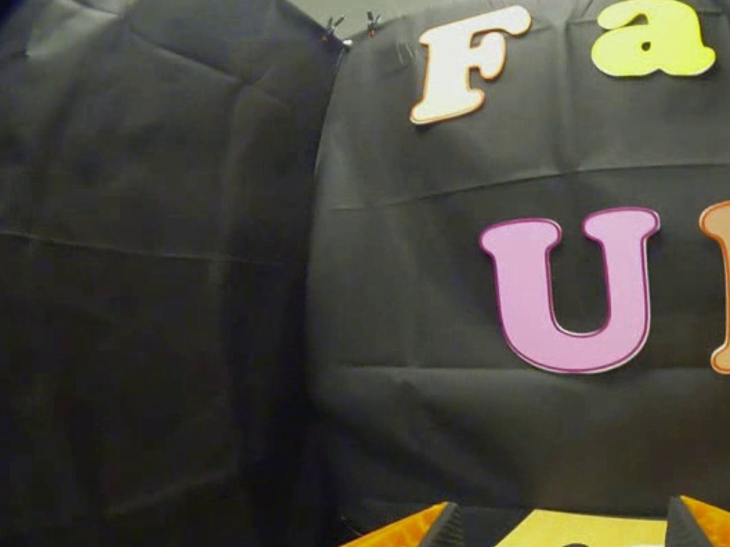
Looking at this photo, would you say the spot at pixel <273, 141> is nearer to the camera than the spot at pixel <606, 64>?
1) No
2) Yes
1
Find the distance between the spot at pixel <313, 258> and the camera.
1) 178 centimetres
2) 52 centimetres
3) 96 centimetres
3
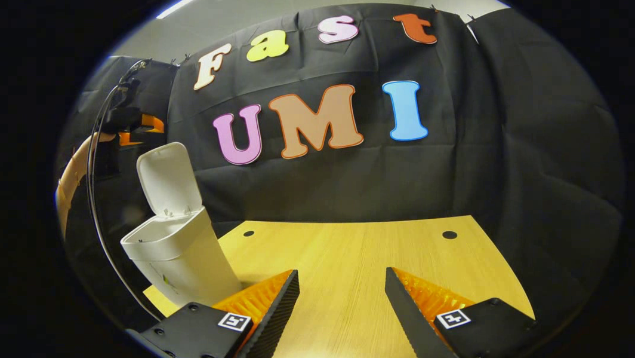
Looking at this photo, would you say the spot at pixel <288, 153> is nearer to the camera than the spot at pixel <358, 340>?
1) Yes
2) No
2
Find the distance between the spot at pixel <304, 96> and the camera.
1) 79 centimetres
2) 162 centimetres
1
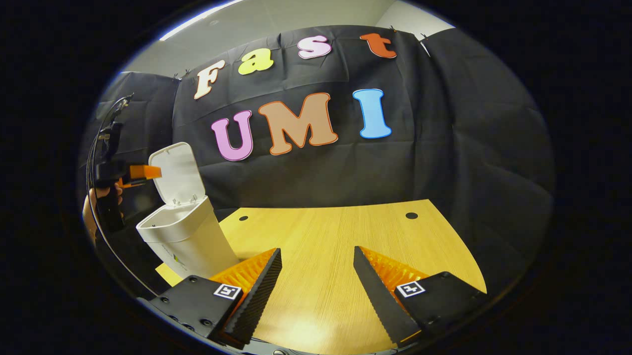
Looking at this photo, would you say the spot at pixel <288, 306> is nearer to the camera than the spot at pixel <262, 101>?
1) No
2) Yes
2
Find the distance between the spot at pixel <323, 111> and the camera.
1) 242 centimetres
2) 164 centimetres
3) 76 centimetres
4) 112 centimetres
3
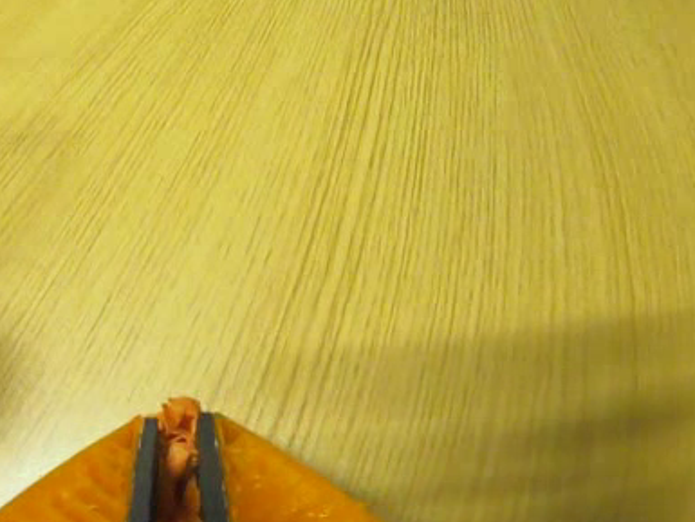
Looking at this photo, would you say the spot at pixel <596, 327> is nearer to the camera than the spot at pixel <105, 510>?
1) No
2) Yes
1
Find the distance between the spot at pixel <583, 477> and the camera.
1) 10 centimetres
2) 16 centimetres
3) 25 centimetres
2
